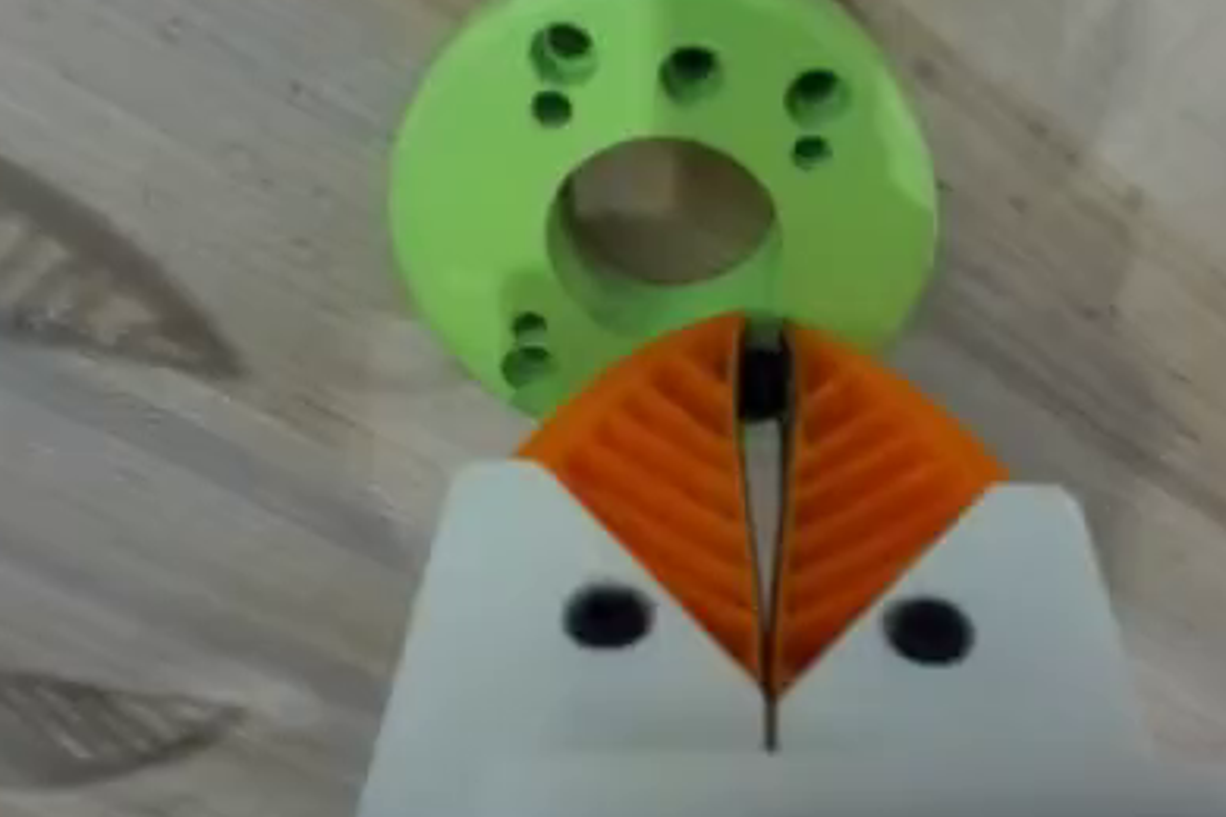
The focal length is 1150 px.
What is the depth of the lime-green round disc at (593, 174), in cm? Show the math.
True span ≈ 8.5 cm
Edges: (392, 214), (910, 113)
Span in the image = sqrt((910 - 392)^2 + (214 - 113)^2) = 528 px
Depth = focal length * true span / span in the image = 1150 * 8.5 / 528 = 18.5 cm
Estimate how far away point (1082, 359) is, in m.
0.232
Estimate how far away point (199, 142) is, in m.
0.201
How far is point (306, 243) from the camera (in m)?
0.212
